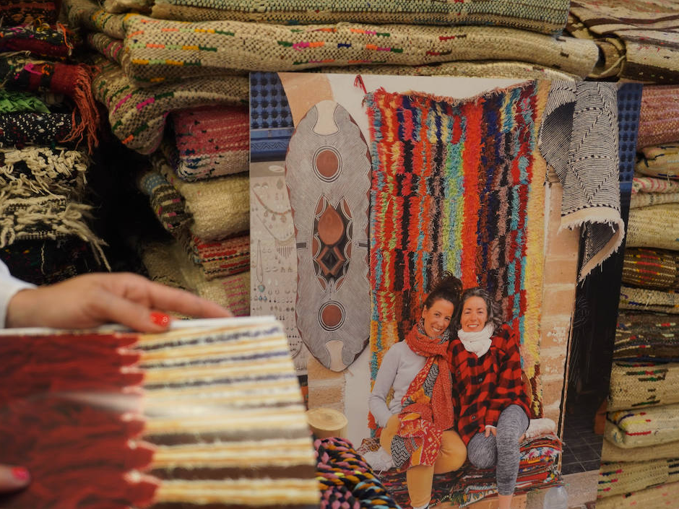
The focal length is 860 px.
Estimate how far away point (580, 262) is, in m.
1.052
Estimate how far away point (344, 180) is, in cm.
95.0
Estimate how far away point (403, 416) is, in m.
1.017
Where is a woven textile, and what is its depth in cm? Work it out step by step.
Pixel: (314, 44)
Edges: (72, 20), (596, 52)
Size in the image = √((596 − 72)² + (52 − 20)²) = 525 px
Physical size ≈ 55.7 cm
Depth = focal length × physical size / size in the image = 860 × 55.7 / 525 = 91.2 cm
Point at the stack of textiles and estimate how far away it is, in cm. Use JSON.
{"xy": [28, 138], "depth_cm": 96.0}
